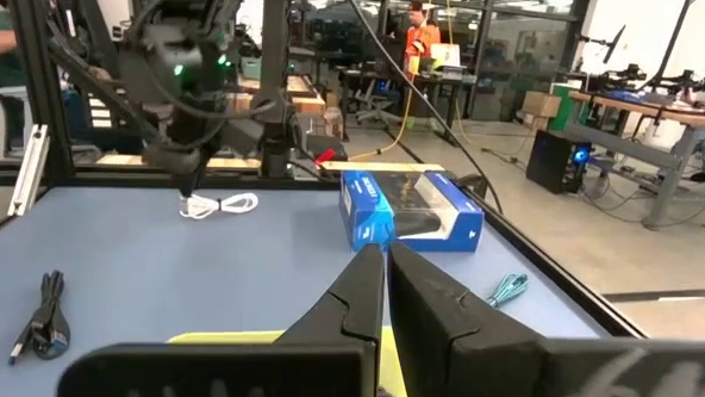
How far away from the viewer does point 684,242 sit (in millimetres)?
2459

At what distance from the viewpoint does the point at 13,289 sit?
41.1 cm

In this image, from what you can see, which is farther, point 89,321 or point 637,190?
point 637,190

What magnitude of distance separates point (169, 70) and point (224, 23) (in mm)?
79

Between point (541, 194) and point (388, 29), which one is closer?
point (541, 194)

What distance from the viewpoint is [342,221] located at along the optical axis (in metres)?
0.620

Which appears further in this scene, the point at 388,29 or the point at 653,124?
the point at 388,29

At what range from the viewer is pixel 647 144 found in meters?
2.963

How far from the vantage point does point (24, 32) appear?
0.566m

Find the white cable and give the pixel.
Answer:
[218,205]

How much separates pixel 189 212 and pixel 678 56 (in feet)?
13.161

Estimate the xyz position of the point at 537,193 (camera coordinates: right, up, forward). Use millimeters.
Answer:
(1456, 38, 3048)

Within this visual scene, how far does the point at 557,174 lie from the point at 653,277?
45.39 inches

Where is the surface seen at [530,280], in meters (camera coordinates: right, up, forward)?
(0.228, -0.105, 0.496)

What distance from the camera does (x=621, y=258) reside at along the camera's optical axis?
2197 millimetres

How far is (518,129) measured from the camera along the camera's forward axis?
5001 millimetres

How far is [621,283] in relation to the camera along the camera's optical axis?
1.963 m

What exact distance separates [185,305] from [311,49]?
3781 mm
